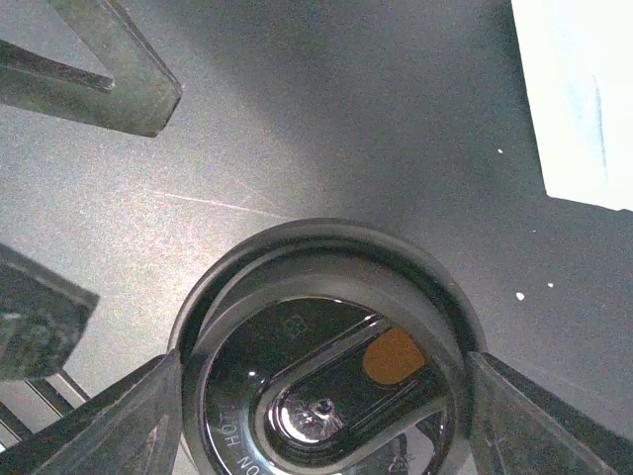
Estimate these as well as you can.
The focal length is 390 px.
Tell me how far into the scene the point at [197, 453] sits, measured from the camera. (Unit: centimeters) 9.4 cm.
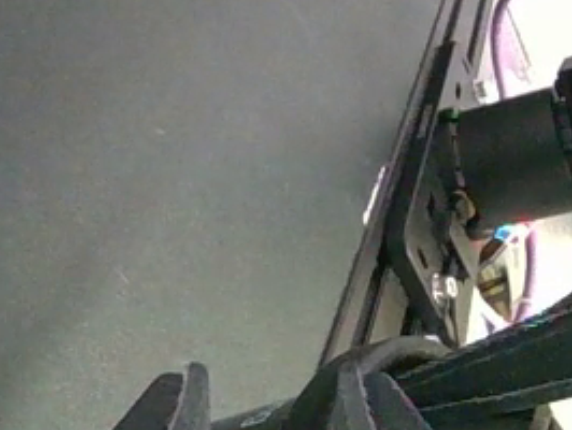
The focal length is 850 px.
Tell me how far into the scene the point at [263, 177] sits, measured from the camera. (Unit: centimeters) 27.1 cm.
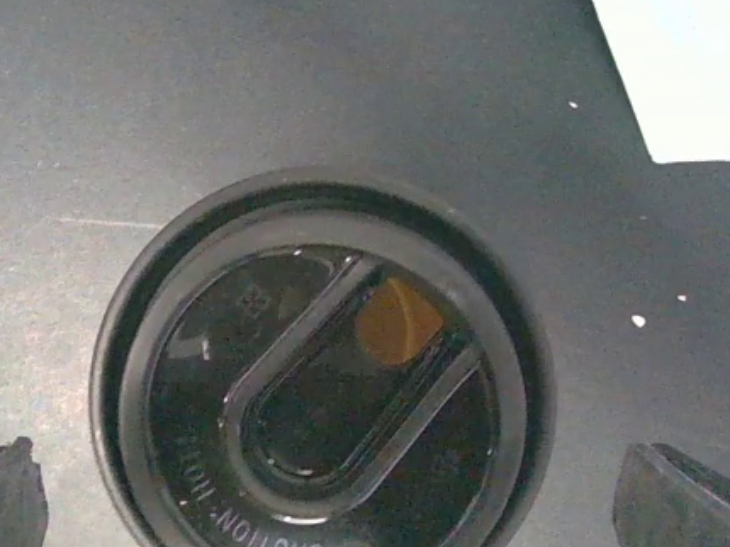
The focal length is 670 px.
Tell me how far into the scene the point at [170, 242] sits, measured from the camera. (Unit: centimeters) 12.3 cm.
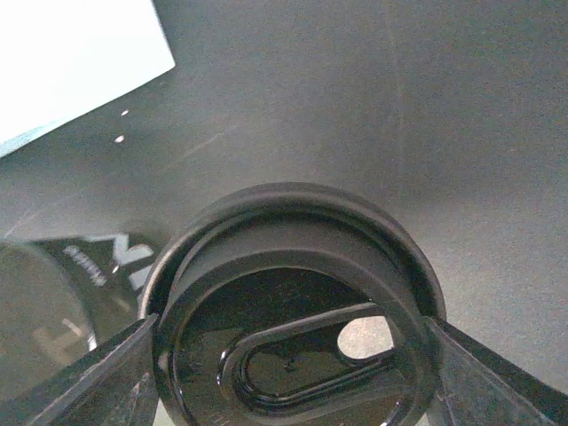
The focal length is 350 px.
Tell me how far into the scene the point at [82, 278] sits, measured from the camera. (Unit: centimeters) 14.4 cm.
